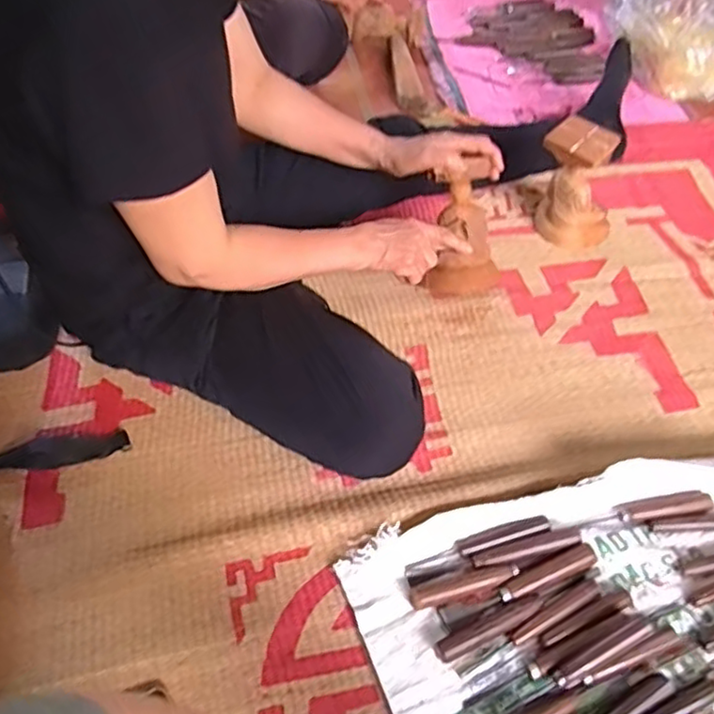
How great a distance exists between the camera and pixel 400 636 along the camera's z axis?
2.115 ft

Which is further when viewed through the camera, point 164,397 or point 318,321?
point 164,397

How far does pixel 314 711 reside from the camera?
1.996ft

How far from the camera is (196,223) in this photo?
25.60 inches

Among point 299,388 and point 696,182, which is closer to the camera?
point 299,388

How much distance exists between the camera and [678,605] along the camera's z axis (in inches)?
25.78

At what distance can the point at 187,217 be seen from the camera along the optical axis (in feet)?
2.090

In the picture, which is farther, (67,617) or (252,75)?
(252,75)

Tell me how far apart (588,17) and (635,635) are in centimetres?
139.5

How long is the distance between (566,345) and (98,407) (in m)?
0.627

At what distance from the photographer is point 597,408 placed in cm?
82.8

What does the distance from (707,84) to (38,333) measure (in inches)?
48.92

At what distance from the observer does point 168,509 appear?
2.435 ft

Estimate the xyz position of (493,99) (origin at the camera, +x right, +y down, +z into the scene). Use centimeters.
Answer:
(26.8, -50.4, 131.0)

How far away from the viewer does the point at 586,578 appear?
0.669 m

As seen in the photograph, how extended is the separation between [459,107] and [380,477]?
2.779 feet

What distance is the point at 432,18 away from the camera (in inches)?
61.07

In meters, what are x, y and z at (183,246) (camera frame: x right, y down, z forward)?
(-0.173, -0.110, 0.667)

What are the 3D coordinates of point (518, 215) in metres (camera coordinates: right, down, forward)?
(0.263, -0.230, 1.080)

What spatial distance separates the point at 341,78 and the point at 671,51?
2.092ft

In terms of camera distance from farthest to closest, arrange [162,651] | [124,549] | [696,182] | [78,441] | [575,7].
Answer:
[575,7], [696,182], [78,441], [124,549], [162,651]

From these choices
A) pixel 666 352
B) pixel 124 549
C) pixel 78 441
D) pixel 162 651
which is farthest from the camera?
pixel 666 352

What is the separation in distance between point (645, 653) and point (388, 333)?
50.2 centimetres
